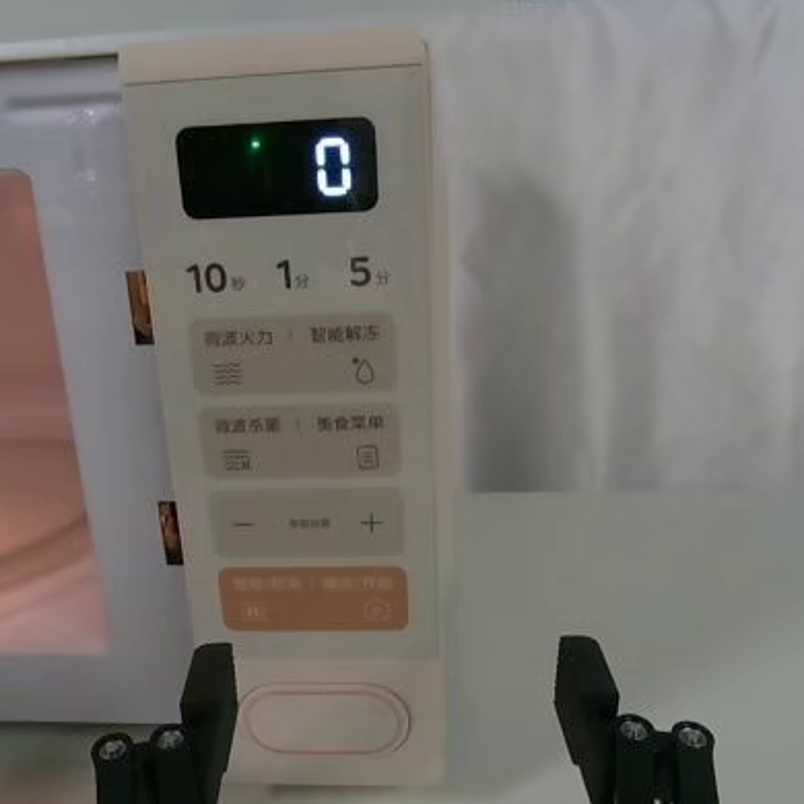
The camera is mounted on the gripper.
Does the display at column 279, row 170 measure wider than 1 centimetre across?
yes
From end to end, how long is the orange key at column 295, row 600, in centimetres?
around 5.9 centimetres
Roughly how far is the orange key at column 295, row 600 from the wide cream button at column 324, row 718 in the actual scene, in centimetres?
around 4.6 centimetres
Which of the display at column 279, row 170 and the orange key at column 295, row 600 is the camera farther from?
the orange key
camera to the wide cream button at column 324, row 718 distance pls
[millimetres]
around 270 millimetres
